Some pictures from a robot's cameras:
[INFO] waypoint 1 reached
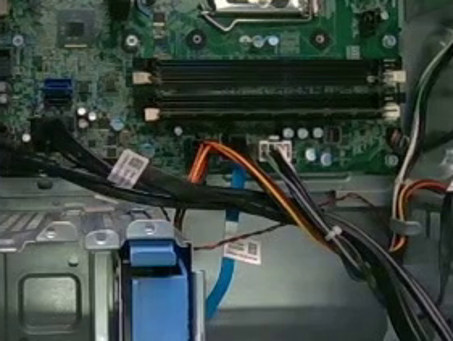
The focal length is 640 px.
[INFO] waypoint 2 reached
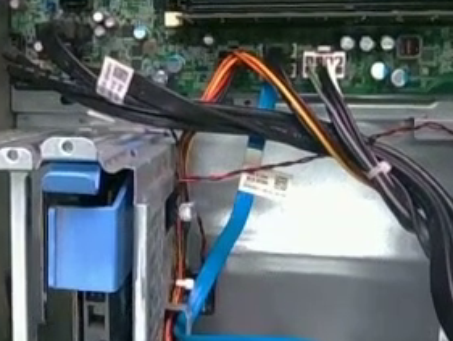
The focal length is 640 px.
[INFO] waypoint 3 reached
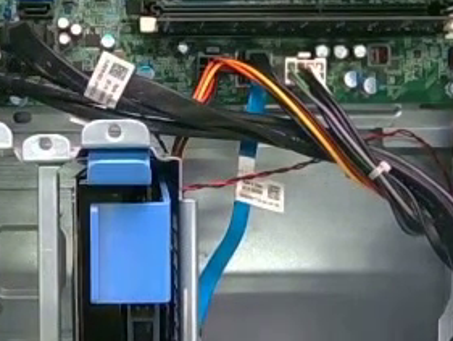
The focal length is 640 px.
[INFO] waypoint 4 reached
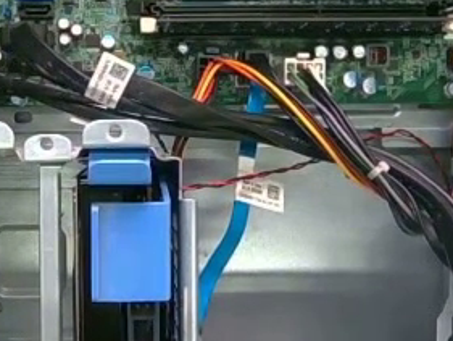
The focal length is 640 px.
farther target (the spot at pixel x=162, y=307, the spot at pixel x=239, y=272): the spot at pixel x=239, y=272
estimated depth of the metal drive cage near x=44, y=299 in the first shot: 38.2 cm
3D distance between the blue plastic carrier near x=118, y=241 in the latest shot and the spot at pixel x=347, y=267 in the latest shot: 20.2 cm
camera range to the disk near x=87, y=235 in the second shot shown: 19.4 cm
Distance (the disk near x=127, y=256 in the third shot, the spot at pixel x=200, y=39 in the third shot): 15.8 cm
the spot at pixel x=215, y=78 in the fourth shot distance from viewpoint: 27.7 cm
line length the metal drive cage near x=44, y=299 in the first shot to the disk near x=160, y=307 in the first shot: 16.8 cm
